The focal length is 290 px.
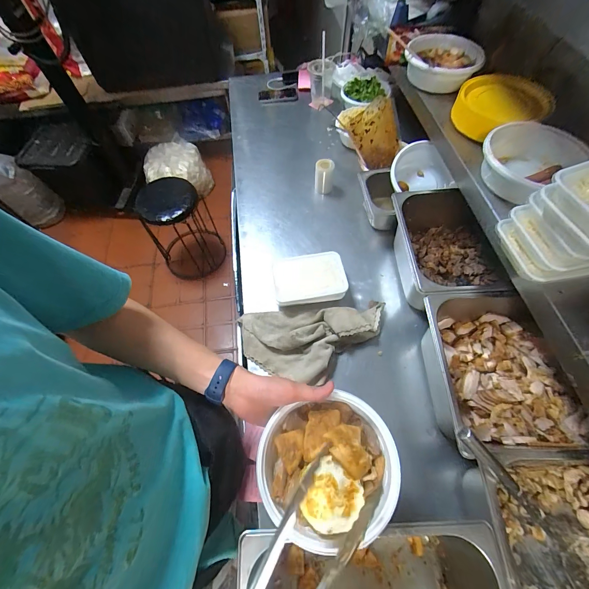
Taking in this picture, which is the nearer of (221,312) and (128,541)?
(128,541)

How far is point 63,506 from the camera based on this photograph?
0.706 ft

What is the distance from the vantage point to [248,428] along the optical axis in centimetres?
53.8

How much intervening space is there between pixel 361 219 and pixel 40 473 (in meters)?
0.776

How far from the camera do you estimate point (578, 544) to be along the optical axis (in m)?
0.452

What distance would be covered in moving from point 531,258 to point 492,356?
234 mm

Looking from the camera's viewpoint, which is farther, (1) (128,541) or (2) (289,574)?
(2) (289,574)

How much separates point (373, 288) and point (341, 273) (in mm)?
97

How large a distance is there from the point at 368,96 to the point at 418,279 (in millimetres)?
900

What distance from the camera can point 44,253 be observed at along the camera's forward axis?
0.277 metres

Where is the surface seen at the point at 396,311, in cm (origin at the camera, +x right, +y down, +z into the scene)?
(24.5, 4.0, 69.6)

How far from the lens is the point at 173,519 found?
30.3 cm

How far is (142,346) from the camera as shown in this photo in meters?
0.382

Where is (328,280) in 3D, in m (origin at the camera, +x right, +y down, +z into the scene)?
(0.077, -0.032, 0.663)

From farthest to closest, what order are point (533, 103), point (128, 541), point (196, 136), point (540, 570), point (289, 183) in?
1. point (196, 136)
2. point (289, 183)
3. point (533, 103)
4. point (540, 570)
5. point (128, 541)

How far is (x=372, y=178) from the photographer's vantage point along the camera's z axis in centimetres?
79.4

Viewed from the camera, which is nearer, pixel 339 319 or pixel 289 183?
pixel 339 319

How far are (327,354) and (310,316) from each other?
0.324ft

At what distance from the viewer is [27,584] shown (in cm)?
18.3

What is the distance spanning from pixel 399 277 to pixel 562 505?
50.0cm

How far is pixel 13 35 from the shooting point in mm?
1090

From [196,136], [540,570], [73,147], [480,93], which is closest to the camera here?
[540,570]

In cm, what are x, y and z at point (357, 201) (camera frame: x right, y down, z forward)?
(18.1, -26.7, 83.6)
